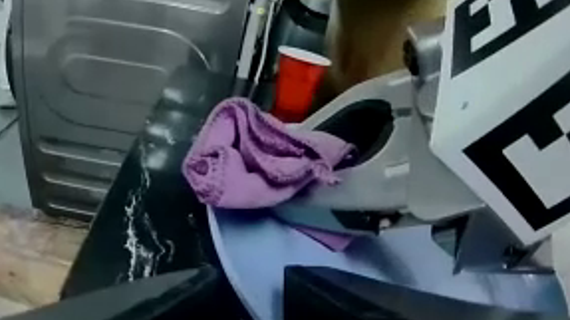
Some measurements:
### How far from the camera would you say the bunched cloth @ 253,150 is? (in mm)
135mm

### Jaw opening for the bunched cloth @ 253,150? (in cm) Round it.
6cm

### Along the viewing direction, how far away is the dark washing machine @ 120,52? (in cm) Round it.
59cm

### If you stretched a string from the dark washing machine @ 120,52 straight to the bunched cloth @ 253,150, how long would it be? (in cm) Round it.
56cm

